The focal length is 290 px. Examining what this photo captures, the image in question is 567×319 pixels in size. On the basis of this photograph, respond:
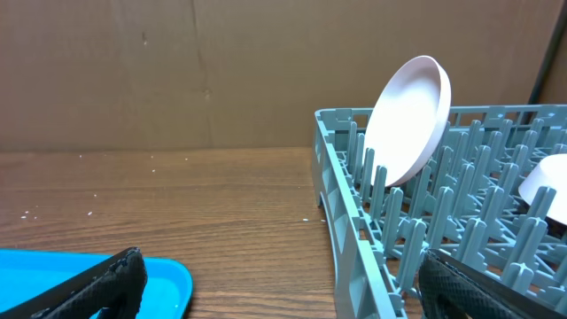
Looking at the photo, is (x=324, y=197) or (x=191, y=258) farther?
(x=324, y=197)

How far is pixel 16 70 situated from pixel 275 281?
66.5 cm

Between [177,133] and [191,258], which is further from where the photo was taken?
[177,133]

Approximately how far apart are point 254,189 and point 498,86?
0.546 metres

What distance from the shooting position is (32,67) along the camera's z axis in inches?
22.49

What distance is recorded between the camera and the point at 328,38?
0.551 metres

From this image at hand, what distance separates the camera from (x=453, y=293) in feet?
0.252

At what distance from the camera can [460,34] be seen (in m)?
0.548

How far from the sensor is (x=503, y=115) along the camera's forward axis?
20.80 inches

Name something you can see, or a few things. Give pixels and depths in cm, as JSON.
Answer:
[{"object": "plate", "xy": [407, 120], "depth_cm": 41.7}]

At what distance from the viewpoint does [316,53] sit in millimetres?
563

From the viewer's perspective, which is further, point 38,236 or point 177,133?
point 177,133

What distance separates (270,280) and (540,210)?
30.0cm

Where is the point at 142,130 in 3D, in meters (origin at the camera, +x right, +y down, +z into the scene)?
(-0.306, -0.061, 0.631)

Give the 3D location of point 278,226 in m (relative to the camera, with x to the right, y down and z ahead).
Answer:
(-0.003, 0.094, 0.397)

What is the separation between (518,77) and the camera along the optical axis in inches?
22.98

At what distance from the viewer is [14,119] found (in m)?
0.619

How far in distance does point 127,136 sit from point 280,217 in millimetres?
429
